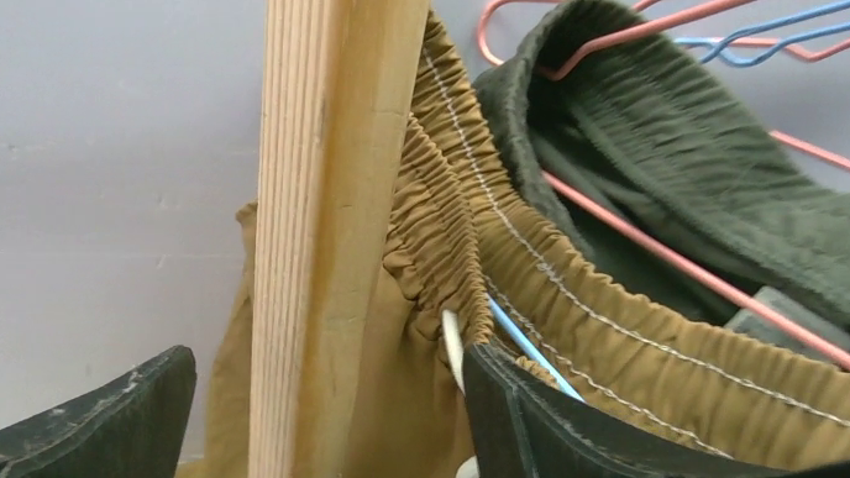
range to the wooden post at column 321, row 173 from gripper tips (centimeters) ... 6.9
